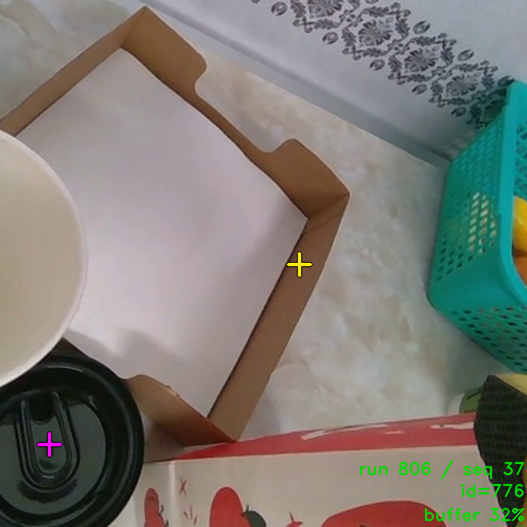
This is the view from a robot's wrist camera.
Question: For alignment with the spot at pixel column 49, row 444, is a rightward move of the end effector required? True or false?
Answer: false

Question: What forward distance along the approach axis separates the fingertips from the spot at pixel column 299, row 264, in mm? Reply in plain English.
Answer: About 268 millimeters along the axis.

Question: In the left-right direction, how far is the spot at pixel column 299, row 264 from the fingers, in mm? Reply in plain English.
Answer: It's 65 millimeters to the right.

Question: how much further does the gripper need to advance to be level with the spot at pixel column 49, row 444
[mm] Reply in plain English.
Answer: About 121 millimeters.

